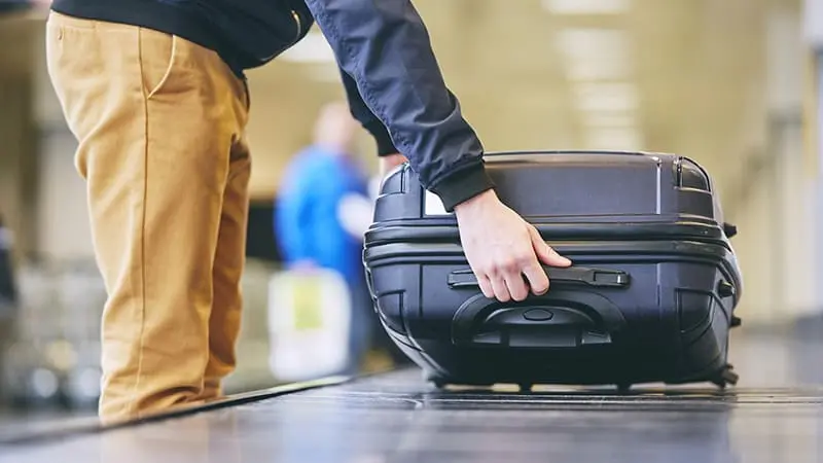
Based on this photo, what's the distance between the black suitcase at pixel <592, 303> and the spot at <332, 12>? I need it in meters. A rough figure will do. 0.5
What distance is the black suitcase from the camera at? I need it in meters. A rough figure will do. 2.3
Between the retracted handle grip at pixel <556, 278> and the navy blue jacket sleeve at pixel <367, 117>, how far is it? I need it in meters. A rough figure will do. 0.6
Camera-wise, the black knit cuff at pixel <463, 185> or the navy blue jacket sleeve at pixel <367, 117>, which is closer? black knit cuff
Along the viewing direction, how far away is the khaki pants? I need it in meters. A rough figure will do. 2.4
What's the camera depth reading for the spot at <332, 12>? I need it in meters. A rough figure will do. 2.3
